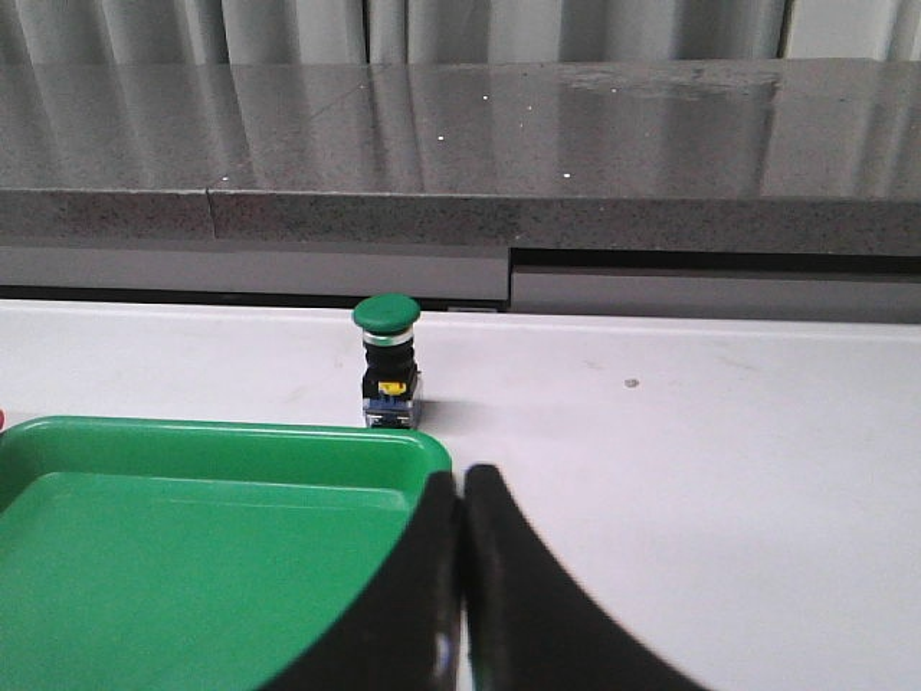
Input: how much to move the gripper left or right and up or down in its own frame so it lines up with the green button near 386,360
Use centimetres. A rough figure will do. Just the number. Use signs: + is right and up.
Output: [-4, -9]
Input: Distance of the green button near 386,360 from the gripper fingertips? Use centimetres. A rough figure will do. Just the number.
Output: 28
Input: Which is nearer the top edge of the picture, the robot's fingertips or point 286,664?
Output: the robot's fingertips
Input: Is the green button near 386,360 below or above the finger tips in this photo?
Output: above
